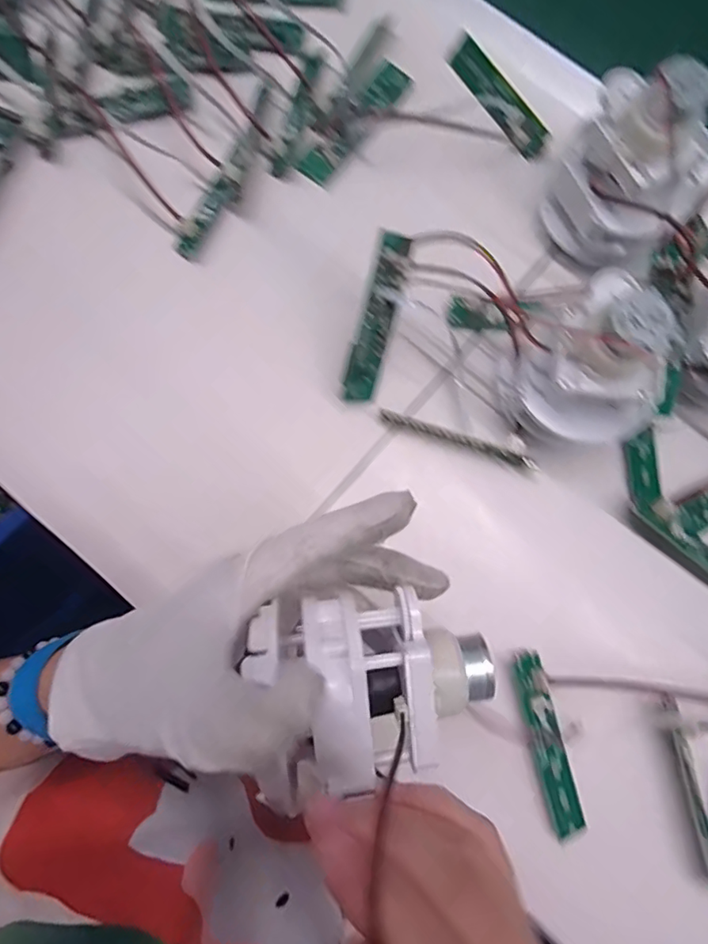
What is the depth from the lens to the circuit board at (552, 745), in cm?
25.1
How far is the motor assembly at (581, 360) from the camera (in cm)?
24.2
